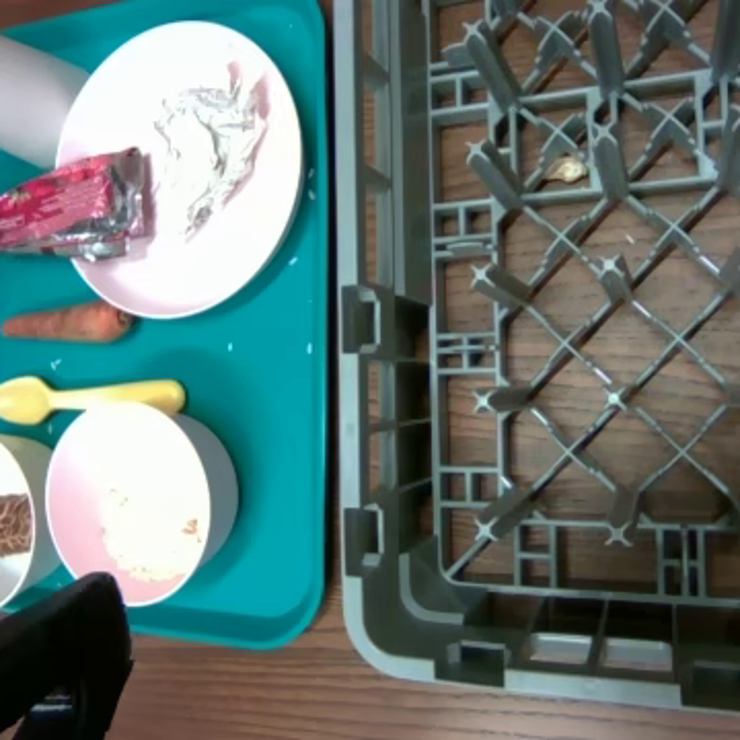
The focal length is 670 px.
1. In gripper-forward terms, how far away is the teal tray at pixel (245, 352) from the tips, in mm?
About 310mm along the axis.
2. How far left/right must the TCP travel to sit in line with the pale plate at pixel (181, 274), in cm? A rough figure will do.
Should be 17cm to the left.
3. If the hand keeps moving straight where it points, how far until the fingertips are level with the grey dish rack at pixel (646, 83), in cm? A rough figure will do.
Looks like 29cm.
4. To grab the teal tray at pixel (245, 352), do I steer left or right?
My answer: left.
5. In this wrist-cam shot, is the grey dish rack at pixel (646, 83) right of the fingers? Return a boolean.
true
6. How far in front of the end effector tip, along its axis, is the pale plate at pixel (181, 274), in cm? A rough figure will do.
33cm forward.
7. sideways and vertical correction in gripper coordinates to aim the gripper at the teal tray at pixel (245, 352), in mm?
It's 125mm to the left and 93mm down.
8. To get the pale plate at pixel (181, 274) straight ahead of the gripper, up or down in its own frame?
Shift down.
